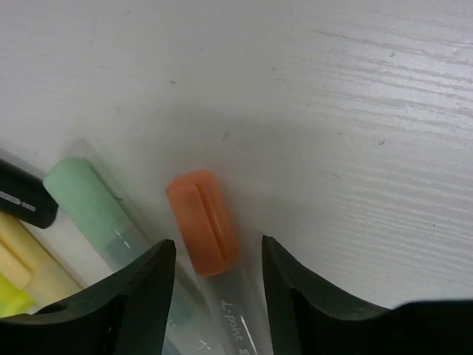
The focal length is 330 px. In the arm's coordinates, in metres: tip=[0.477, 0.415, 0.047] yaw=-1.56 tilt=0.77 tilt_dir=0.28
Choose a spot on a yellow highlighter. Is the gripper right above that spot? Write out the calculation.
Yellow highlighter: pixel (5, 242)
Spot straight below the gripper: (218, 245)
Offset right in the image ≈ -0.119 m
Offset up in the image ≈ -0.004 m
Image right, in the arm's axes = (cos(yaw), sin(yaw)) = (cos(-1.56), sin(-1.56)) = (0.011, -1.000)
Image up, in the arm's axes = (-sin(yaw), cos(yaw)) = (1.000, 0.011)
Move = offset right × image right + offset up × image up = -0.119 × (0.011, -1.000) + (-0.004) × (1.000, 0.011) = (-0.005, 0.119) m
New position = tip + move = (0.477, 0.415) + (-0.005, 0.119) = (0.472, 0.534) m
Length of the move = √((-0.005)² + 0.119²) = 0.119 m
Lined up (within 0.02 m)? 0.119 ≥ 0.02, so no
